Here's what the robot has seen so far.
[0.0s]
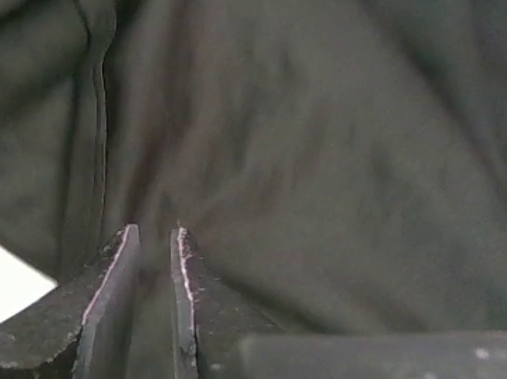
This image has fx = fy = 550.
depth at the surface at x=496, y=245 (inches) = 10.2
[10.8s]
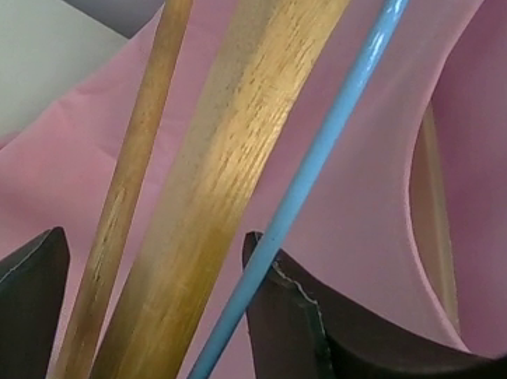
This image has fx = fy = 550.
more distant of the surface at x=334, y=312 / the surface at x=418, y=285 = surface at x=418, y=285
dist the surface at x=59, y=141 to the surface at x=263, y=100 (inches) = 13.4
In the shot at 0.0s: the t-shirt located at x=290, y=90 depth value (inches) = 9.2
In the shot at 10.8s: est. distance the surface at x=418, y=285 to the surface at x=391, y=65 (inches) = 3.8
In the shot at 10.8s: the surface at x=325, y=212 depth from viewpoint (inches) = 9.8
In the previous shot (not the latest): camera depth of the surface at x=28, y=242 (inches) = 7.8
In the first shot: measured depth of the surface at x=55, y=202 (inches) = 7.9
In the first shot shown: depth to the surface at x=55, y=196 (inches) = 7.9
